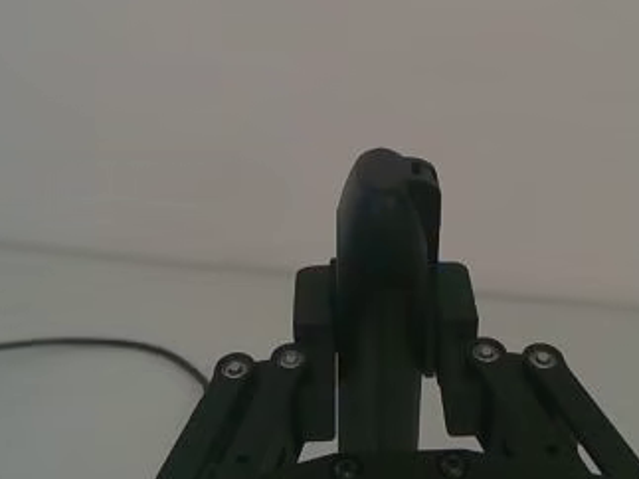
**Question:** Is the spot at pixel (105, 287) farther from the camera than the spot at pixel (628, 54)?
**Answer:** yes

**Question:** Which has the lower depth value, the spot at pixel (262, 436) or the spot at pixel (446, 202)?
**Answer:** spot at pixel (262, 436)

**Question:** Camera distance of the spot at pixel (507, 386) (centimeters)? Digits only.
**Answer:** 14.5

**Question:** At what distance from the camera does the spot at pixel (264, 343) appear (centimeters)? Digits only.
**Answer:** 52.1

